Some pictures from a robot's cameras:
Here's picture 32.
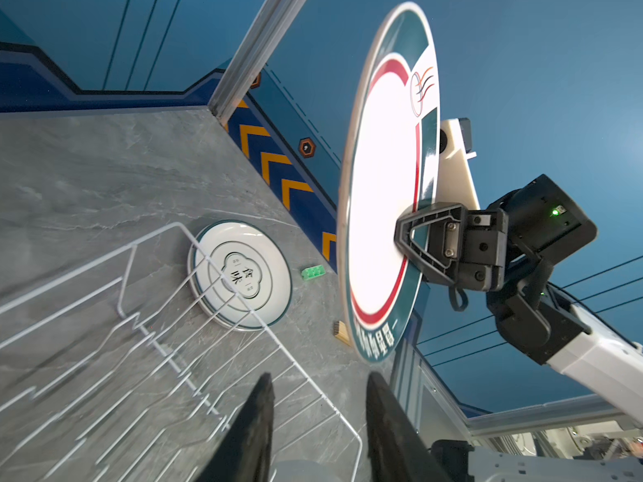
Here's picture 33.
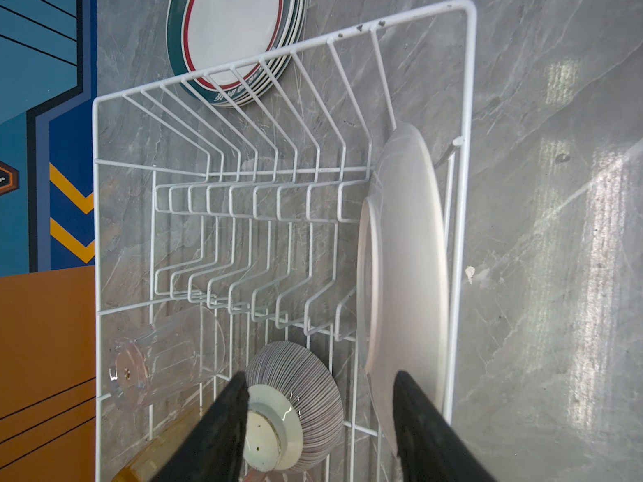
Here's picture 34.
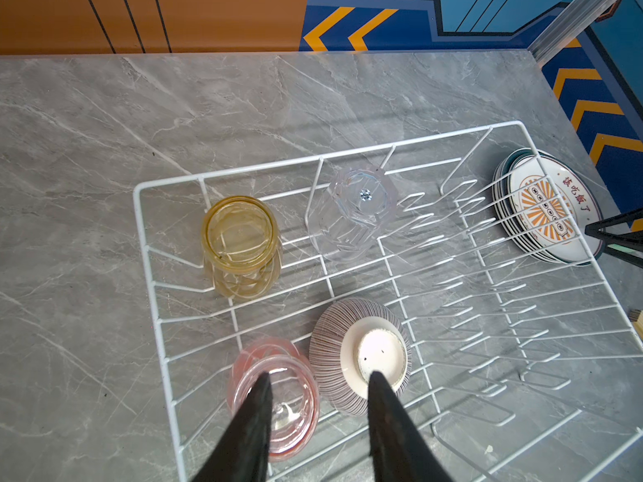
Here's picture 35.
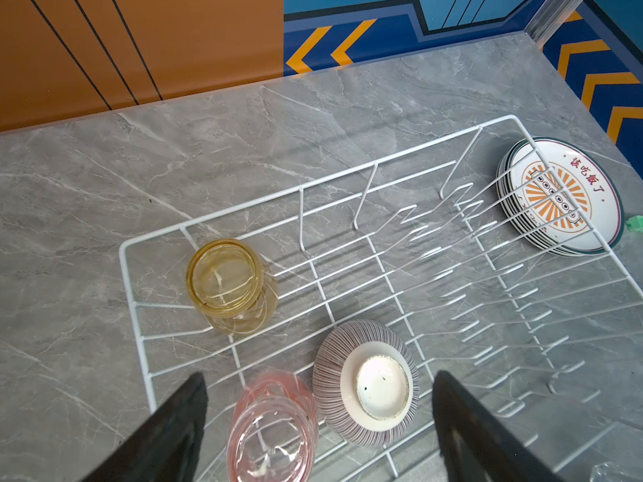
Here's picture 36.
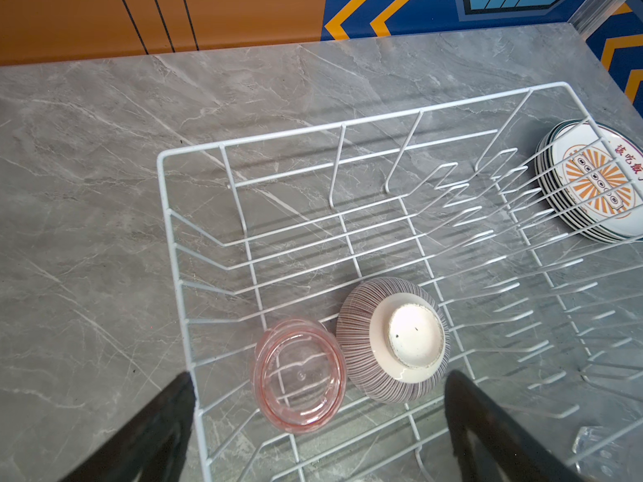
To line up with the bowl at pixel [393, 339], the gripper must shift right.
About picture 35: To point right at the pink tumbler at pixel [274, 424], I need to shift 33 millimeters left and 122 millimeters down.
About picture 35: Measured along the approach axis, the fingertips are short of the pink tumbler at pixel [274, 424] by 61 millimeters.
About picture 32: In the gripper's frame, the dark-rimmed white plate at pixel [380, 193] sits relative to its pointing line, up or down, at 29 millimeters up.
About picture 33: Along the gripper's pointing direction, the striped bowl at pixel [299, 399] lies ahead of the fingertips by 91 millimeters.
